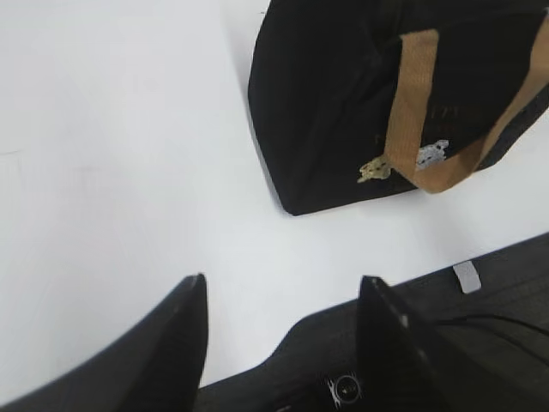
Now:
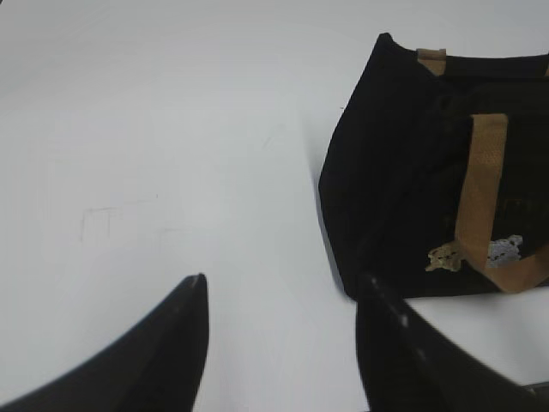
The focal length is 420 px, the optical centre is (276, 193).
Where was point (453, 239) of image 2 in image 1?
[383, 153]
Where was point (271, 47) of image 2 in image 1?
out of view
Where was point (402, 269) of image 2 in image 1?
[336, 184]
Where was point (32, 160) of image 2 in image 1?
out of view
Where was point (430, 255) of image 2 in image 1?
[361, 170]
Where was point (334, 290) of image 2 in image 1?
[273, 207]
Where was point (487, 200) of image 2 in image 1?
[416, 117]
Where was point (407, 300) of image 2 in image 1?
[342, 207]
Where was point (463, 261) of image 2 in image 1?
[393, 169]
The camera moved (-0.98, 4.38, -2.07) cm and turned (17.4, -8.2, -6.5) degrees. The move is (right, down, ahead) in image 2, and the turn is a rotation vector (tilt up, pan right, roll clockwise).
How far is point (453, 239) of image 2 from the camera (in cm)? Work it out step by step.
Same point in image 1: (383, 153)
Lens distortion: small
Without the rotation = (383, 153) rotated by (-17.4, 8.2, 6.5) degrees = (450, 300)
Shift in y = 300 − 239 = 61 px
Pixels from centre = 300 − 193 = 107 px
Depth = (focal length × move down − pixels from centre × move ahead) ÷ shift = (420 × 4.38 − 107 × (-2.07)) ÷ 61 = (1839.6 − (-221.49)) ÷ 61 = 2061.09 ÷ 61 = 33.8 cm
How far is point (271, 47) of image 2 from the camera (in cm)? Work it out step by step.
Same point in image 1: out of view, so can't triangulate
Estimated depth ≈ 65.0 cm
